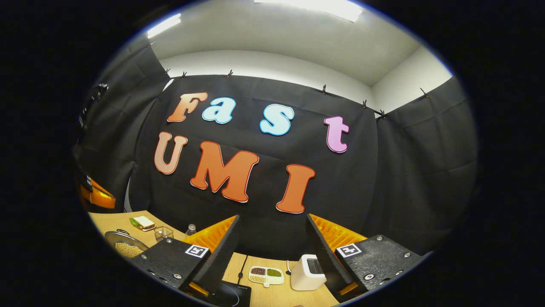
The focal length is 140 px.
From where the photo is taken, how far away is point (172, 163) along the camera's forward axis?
2.172 ft

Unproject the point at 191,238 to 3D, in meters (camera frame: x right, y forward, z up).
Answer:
(-0.069, 0.078, -0.078)

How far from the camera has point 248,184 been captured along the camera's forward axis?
0.670m

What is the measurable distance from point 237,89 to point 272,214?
95.0cm

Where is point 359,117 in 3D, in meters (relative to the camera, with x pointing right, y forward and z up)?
(0.620, 0.803, 0.318)

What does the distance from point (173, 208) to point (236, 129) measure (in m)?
0.680

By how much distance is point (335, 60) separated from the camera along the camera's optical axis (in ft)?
4.311

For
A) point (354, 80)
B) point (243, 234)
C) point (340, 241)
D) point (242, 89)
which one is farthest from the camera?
point (354, 80)

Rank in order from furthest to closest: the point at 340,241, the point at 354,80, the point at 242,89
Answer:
the point at 354,80 > the point at 242,89 > the point at 340,241

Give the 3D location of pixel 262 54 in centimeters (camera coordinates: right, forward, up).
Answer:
(-17.0, 146.1, 172.6)

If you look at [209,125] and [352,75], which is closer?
[209,125]

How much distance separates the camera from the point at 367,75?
4.200 feet

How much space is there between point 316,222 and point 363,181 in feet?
2.487

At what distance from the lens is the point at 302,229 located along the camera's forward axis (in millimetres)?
635

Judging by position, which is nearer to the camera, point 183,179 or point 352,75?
point 183,179

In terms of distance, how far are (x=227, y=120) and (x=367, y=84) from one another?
215.1cm

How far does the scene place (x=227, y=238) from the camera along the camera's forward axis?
0.094 m

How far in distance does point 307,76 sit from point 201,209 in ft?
6.042

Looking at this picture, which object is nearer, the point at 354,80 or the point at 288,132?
the point at 288,132

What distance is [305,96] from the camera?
2.725 feet

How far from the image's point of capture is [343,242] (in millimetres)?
78

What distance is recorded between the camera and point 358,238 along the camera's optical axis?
0.248 feet

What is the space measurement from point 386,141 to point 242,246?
121.1cm
